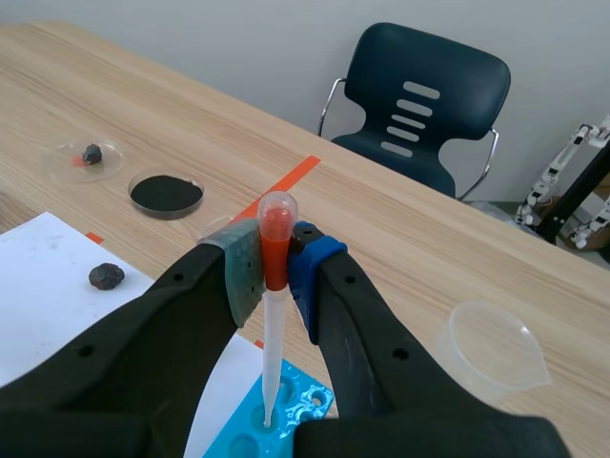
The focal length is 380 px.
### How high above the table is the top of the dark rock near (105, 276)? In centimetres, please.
~2.2 centimetres.

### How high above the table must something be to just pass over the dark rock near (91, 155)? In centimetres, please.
~2.2 centimetres.

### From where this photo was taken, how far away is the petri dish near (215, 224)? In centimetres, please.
~44.7 centimetres.

